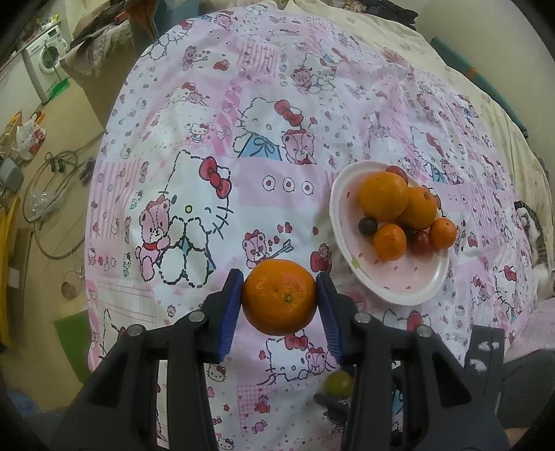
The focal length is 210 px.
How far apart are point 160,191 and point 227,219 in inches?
3.04

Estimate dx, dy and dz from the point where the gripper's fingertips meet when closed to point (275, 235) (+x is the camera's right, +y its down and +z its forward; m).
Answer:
(-0.002, -0.022, 0.086)

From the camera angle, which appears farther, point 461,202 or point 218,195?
point 461,202

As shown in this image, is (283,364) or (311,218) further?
(311,218)

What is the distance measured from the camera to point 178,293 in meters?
0.163

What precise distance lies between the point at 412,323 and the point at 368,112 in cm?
33.8

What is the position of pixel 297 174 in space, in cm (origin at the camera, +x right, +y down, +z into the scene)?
(2.2, -5.6, 24.5)

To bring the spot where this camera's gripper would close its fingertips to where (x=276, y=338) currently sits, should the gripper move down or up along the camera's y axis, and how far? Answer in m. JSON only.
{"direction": "down", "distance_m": 0.071}

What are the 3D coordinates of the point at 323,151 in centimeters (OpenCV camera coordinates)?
(5.9, -9.5, 26.8)

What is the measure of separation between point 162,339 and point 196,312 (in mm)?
19

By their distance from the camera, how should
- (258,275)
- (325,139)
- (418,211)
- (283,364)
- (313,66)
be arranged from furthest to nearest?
(313,66)
(325,139)
(418,211)
(283,364)
(258,275)

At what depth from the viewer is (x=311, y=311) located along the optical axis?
105mm

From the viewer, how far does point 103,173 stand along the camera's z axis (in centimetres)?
20.3

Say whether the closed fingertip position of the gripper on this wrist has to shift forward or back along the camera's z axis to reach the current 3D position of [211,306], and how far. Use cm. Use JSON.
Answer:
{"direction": "back", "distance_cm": 4.6}

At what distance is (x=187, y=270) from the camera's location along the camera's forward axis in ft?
0.572

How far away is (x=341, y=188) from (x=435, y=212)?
0.447 ft

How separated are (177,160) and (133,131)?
0.117 metres

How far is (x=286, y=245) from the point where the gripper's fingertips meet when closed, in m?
0.088

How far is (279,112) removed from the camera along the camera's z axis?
0.920ft

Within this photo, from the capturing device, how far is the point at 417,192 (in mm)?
233

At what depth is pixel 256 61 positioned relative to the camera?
31.9 centimetres

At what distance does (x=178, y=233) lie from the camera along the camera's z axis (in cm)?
18.0

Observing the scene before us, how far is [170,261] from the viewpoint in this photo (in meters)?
0.173

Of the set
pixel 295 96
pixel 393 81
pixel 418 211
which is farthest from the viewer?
pixel 393 81

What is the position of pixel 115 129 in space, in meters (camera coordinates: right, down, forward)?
(-0.223, -0.128, 0.208)

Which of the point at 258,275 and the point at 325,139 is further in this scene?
the point at 325,139

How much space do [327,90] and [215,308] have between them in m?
0.382
